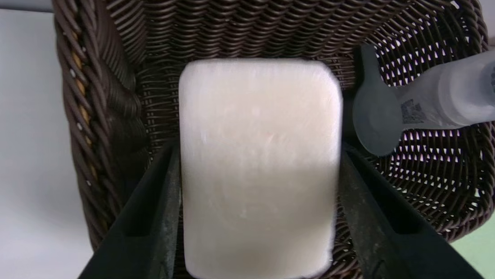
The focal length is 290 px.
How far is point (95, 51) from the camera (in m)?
0.12
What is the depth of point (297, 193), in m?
0.14
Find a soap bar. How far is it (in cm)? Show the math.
Position in the image: (258, 173)
Endpoints: (181, 171), (338, 171)
Apparent size = 338 - 181 = 157 px
True size ≈ 7.9 cm
Depth = focal length * true size / apparent size = 290 * 7.9 / 157 = 14.6 cm
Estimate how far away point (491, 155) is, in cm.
23.0
